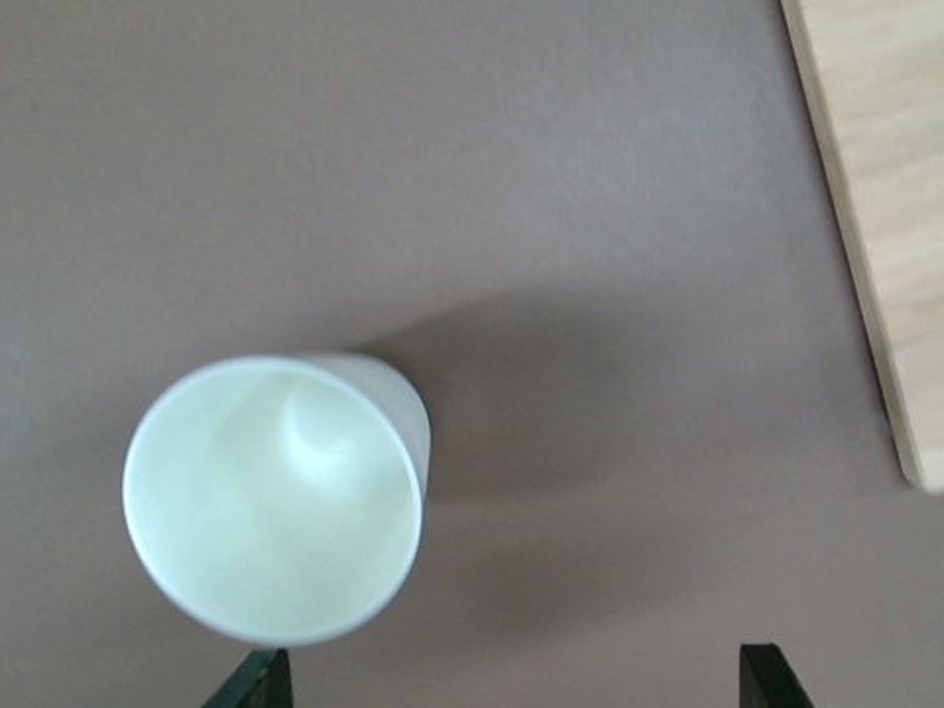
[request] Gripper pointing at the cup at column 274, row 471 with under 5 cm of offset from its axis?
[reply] No
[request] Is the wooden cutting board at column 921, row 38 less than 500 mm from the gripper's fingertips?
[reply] Yes
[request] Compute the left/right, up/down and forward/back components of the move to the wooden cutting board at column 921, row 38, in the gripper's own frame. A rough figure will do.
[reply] Right 12 cm; up 16 cm; forward 9 cm
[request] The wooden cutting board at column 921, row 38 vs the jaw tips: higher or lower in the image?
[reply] Higher
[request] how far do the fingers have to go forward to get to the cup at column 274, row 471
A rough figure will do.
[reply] About 10 cm
